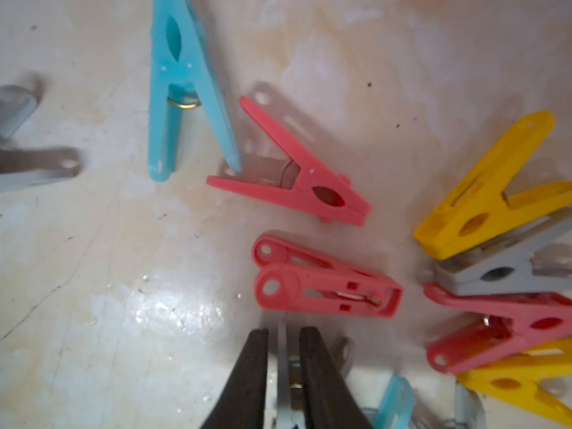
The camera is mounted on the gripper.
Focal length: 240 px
Q: Does the surface at (51, 63) appear closer to the camera than the surface at (143, 380) in this picture? Yes or no?
A: yes
Q: Can you tell how far the grey clothespin seen at (282, 371) is from the camera? Give it in metres.
A: 0.094 metres, roughly.
Q: Is it more than 0.04 metres from the camera to the surface at (207, 197)? Yes or no?
A: yes
Q: Does the surface at (119, 26) sit beyond the 0.15 metres mark from the camera? Yes or no?
A: no
Q: Let me check the distance from the surface at (51, 63) to the grey clothespin seen at (282, 371). Give it in metres.
A: Straight line: 0.136 metres.
